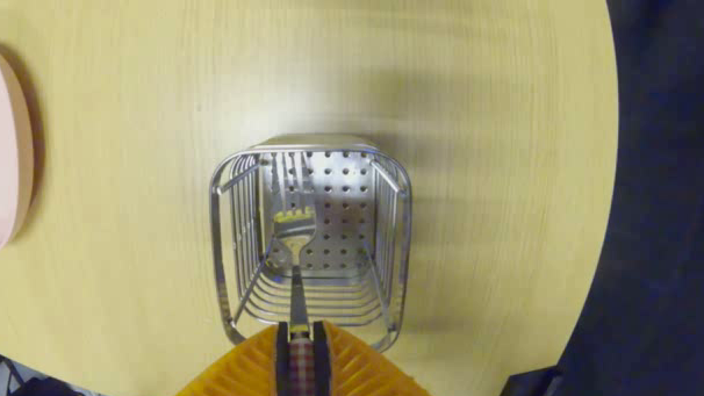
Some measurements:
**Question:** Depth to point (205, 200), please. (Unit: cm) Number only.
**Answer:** 24

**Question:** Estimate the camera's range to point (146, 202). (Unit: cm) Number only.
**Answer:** 24

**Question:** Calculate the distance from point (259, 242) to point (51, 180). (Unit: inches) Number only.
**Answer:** 7

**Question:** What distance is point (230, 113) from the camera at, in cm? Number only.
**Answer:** 22

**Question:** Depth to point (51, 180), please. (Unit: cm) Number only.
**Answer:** 23

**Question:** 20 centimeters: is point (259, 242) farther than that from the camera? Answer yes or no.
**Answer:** Yes.

